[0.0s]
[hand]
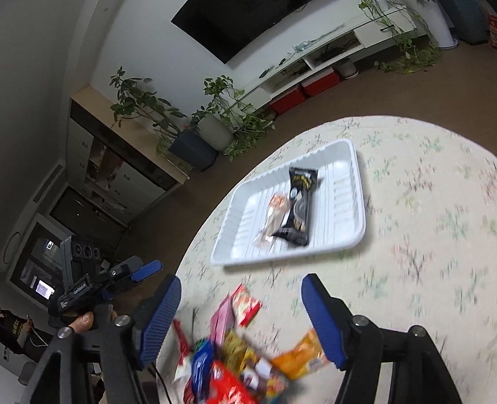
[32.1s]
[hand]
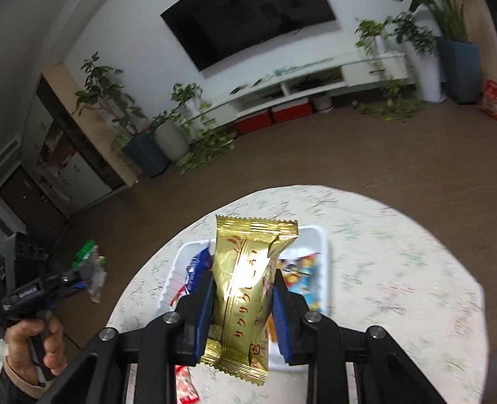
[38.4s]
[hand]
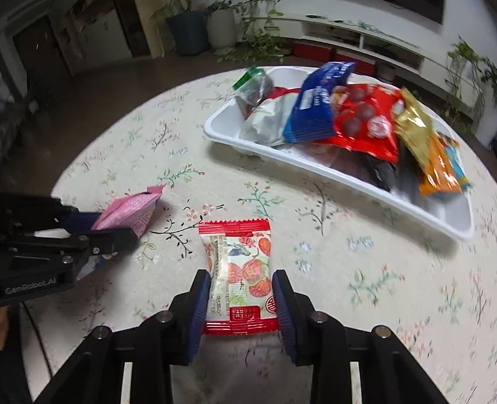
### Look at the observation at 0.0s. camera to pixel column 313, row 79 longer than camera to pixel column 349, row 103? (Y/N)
Y.

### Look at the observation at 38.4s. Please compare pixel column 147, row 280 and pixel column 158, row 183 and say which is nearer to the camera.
Pixel column 147, row 280.

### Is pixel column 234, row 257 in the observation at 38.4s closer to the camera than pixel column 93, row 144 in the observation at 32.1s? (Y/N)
Y.

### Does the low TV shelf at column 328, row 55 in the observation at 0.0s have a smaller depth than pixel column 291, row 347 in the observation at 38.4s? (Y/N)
N.

